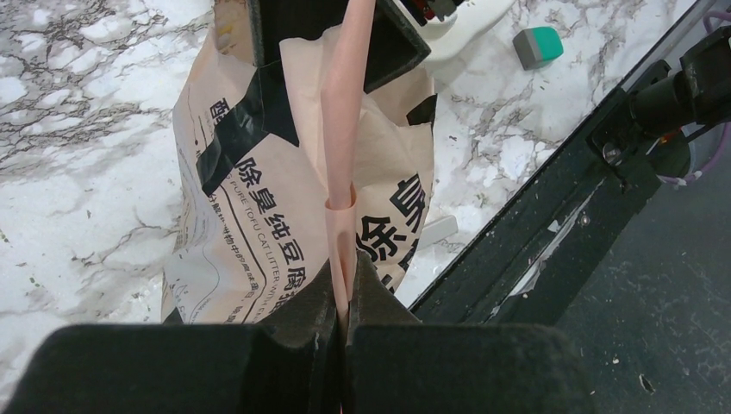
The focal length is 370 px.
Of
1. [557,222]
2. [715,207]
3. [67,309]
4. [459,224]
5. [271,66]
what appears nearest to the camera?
[271,66]

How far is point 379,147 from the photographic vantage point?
0.139 meters

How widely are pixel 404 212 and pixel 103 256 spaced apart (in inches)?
10.44

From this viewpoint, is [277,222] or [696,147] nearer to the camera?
[277,222]

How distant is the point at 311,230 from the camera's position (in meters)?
0.152

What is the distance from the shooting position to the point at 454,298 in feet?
1.230

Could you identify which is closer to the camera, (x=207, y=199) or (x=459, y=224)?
(x=207, y=199)

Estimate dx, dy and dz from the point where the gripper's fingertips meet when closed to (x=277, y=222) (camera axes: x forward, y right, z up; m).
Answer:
(0.012, -0.032, 0.014)

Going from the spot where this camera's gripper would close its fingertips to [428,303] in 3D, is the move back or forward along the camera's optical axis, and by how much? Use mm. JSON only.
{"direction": "forward", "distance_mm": 217}

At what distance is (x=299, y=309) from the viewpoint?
0.285 feet

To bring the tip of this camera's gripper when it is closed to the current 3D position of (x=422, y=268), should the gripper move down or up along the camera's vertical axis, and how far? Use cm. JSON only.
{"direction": "down", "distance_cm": 3.8}

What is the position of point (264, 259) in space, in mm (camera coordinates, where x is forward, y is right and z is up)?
(169, -48, -22)

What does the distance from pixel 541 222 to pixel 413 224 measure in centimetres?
31.1

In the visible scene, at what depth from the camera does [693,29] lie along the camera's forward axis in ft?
1.843

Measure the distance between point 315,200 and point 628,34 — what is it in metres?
0.590

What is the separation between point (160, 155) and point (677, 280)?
59.8 cm

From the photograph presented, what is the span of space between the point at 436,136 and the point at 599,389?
0.328 metres

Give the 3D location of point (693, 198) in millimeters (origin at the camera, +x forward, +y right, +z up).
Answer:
(495, 436, 17)

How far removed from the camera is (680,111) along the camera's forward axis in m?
0.426

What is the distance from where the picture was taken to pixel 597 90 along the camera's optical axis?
48.3 cm

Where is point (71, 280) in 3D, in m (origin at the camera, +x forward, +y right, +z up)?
(0.285, -0.229, -0.054)

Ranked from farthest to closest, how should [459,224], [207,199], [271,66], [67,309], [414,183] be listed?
1. [459,224]
2. [67,309]
3. [207,199]
4. [414,183]
5. [271,66]

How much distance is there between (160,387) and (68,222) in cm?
34.0

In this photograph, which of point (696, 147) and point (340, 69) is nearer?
point (340, 69)

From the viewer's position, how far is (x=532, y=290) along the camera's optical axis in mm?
400

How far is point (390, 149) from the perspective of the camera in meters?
0.143

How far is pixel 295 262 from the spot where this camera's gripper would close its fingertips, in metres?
0.027
